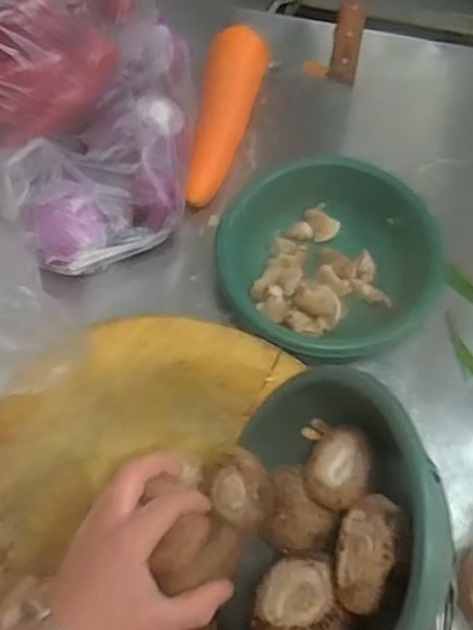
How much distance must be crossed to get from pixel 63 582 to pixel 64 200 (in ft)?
1.057

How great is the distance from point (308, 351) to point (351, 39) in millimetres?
386

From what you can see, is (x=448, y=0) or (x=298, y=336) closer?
(x=298, y=336)

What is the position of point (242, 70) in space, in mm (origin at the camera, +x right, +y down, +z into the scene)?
(6, -256, 704)

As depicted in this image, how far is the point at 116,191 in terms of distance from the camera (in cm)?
60.0

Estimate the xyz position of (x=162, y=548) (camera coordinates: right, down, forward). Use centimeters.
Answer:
(-4.8, 14.9, 44.0)

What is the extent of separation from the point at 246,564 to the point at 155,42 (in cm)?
50.8

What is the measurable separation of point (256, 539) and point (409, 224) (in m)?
0.336

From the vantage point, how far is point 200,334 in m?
0.577

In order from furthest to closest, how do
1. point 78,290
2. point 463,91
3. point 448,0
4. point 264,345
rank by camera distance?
point 448,0
point 463,91
point 78,290
point 264,345

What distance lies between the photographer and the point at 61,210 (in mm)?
600

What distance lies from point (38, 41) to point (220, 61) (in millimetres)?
192

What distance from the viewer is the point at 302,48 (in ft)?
2.590

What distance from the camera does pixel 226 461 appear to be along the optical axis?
1.572 ft

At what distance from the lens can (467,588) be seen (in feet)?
1.689

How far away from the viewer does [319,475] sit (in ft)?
1.534

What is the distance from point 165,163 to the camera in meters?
0.645

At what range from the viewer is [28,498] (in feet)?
1.680

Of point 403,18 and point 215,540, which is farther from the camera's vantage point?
point 403,18

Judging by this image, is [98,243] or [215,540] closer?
[215,540]

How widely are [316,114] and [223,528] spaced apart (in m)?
0.484

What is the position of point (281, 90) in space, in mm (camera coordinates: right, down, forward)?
(51, -256, 767)

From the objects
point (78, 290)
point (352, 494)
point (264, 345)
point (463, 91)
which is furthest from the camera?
point (463, 91)
